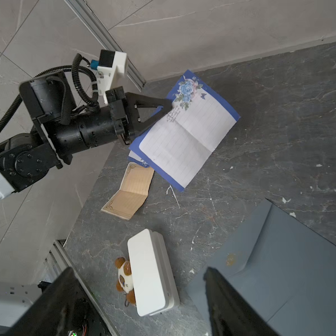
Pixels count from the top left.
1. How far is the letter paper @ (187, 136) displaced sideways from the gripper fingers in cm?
7.2 cm right
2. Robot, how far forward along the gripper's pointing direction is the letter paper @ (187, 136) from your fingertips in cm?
about 24.4 cm
